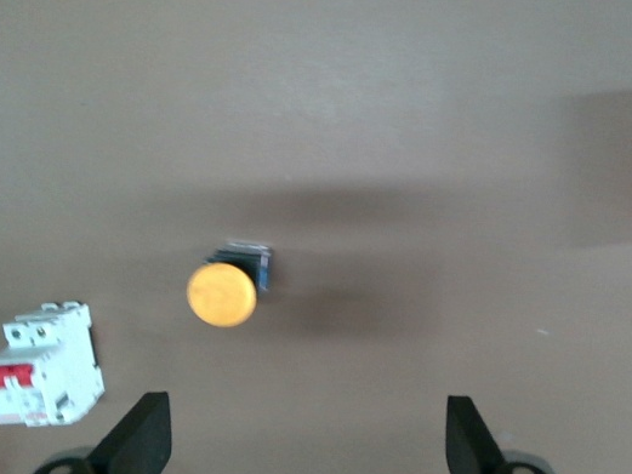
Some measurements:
Q: How far is the yellow button located at (225,290) from where the picture was taken? Roughly is fine.
A: about 28 cm
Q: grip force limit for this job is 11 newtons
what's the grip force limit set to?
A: 11 newtons
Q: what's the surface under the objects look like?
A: it's a plain greyish-brown surface with some soft, blurry shadows on it.
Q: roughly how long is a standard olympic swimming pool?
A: 50 metres
Q: Does pixel (348,415) appear deeper in the image than pixel (274,50)? True or false?
A: true
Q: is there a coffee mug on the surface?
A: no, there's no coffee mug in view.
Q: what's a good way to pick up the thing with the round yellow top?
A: grip it by the sides of its dark body and avoid pushing down on the yellow top.
Q: Please identify which of pixel (483,6) and pixel (362,389) is nearest the camera.
A: pixel (483,6)
